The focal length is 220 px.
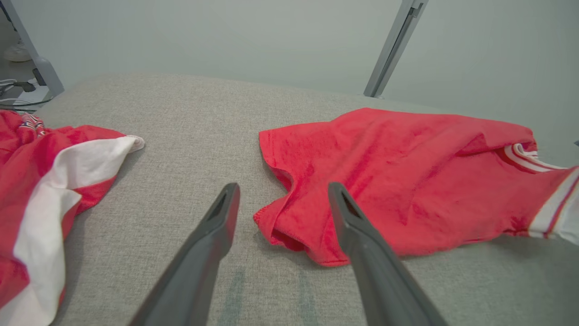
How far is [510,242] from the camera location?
21.7 centimetres

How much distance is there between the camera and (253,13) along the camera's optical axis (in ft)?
1.761

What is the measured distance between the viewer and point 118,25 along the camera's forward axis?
53.2cm

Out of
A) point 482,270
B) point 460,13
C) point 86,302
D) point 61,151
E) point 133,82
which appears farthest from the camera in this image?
point 460,13

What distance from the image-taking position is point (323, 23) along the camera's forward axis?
560mm

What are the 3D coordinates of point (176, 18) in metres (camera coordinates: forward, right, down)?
(0.532, -0.277, -0.374)

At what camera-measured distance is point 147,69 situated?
0.611 m

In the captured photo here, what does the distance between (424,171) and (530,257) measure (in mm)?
144

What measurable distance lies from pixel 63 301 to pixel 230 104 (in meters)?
0.261

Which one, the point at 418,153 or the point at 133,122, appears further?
the point at 133,122

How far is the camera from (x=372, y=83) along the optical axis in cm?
69.1

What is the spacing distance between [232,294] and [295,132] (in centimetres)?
17.1

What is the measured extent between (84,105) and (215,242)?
0.331 metres

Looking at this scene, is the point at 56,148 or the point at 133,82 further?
the point at 133,82

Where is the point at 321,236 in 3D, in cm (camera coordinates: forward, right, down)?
(15.9, 2.3, 4.7)

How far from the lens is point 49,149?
160 millimetres

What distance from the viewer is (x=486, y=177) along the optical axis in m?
0.248

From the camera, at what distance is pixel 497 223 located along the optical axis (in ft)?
0.631

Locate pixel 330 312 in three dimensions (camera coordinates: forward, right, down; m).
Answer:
(0.154, 0.029, 0.100)

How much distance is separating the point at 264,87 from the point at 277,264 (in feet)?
0.993

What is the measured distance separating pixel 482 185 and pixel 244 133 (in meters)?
0.275

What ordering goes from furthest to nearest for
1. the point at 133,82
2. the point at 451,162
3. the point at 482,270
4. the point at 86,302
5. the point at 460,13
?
the point at 460,13 → the point at 133,82 → the point at 451,162 → the point at 482,270 → the point at 86,302

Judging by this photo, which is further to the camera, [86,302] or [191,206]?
[191,206]
